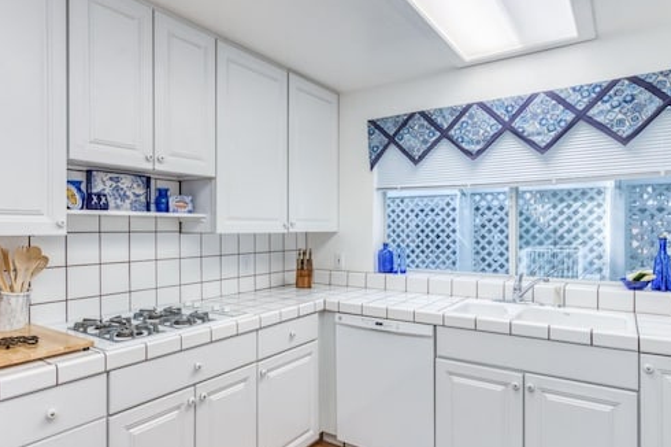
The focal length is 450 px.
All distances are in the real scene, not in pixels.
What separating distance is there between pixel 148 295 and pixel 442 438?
5.40 feet

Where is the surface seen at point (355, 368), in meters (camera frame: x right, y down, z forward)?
(0.11, 0.81, 2.46)

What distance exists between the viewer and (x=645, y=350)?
5.70ft

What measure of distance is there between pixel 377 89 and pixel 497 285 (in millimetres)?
1536

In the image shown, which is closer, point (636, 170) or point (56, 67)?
point (56, 67)

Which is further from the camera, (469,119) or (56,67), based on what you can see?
(469,119)

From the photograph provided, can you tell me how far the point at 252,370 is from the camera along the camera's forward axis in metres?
2.08

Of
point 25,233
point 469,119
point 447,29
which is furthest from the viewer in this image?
point 469,119

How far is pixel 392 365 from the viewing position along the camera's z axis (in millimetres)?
2335

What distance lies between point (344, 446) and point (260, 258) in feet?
4.18

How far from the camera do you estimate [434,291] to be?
2796 millimetres

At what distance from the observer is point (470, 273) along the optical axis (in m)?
2.84

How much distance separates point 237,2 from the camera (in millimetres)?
2020

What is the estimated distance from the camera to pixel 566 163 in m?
2.47

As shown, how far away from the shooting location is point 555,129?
8.12 feet

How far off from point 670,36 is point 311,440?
2.76 meters

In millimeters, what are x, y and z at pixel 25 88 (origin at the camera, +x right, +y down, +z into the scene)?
(-1096, -474, 1589)

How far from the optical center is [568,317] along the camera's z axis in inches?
92.4

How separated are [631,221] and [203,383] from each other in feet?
7.48

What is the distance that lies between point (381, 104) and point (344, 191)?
646 millimetres

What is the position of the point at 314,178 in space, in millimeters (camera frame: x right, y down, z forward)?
(-144, -295, 3029)

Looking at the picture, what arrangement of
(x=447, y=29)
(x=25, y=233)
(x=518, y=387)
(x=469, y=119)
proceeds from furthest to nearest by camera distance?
(x=469, y=119)
(x=447, y=29)
(x=518, y=387)
(x=25, y=233)

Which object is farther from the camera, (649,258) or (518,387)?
(649,258)
